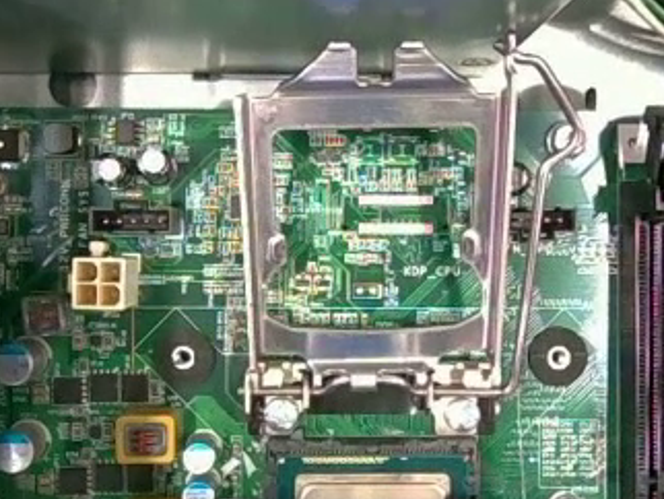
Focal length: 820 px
Checking: how far is pixel (572, 186) from my camera right now? Report lengths in cm. Number only.
Answer:
16.7
Is pixel (335, 1) located more distant from the camera compared to the green motherboard at (40, 347)? (yes/no)
Answer:
No
Which would the camera see as farther away: pixel (388, 71) or pixel (421, 50)?
Answer:
pixel (388, 71)
